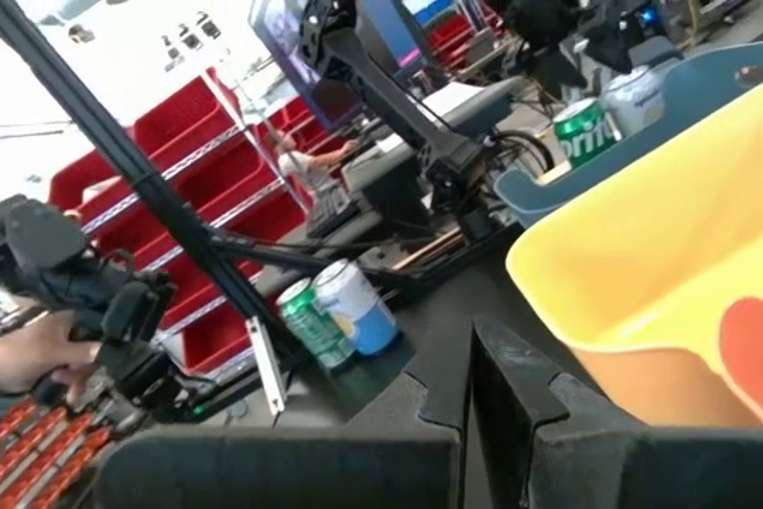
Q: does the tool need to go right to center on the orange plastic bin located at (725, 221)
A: Yes.
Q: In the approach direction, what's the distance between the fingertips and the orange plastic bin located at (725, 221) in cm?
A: 26.1
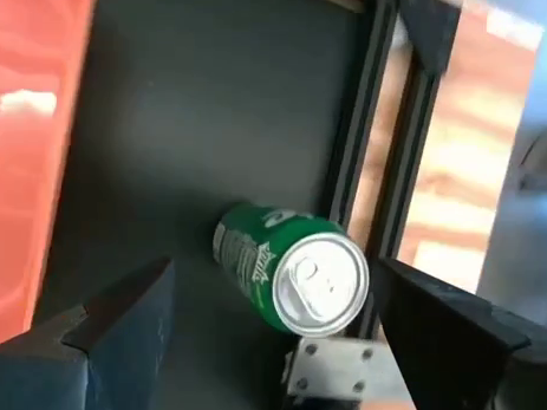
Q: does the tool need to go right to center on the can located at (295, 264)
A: Yes.
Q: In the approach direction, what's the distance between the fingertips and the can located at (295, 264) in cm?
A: 6.7
